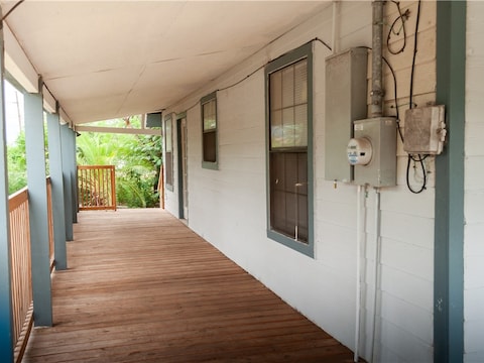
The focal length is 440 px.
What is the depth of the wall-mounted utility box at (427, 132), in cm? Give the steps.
Edge pixels: (424, 106), (424, 154)
Actual size: about 23.0 cm
Size in the image = 154 - 106 = 48 px
Distance = focal length * actual size / size in the image = 440 * 23.0 / 48 = 210.8 cm
